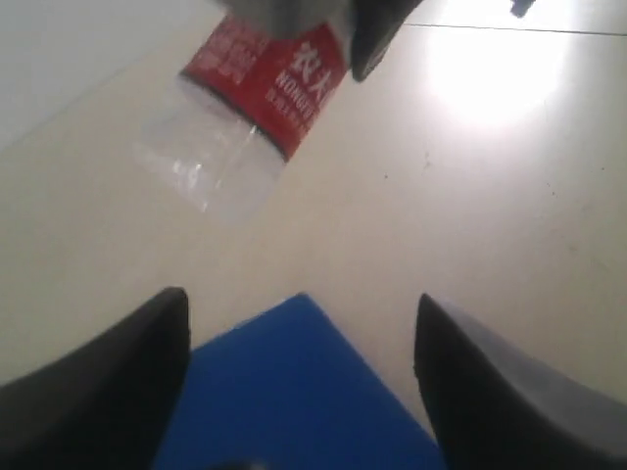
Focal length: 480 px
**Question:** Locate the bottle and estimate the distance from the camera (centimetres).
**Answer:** x=260, y=88, 16.8 centimeters

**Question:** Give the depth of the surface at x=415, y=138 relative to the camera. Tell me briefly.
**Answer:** Depth: 41.8 centimeters.

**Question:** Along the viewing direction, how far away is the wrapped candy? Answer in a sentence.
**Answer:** I don't see a wrapped candy.

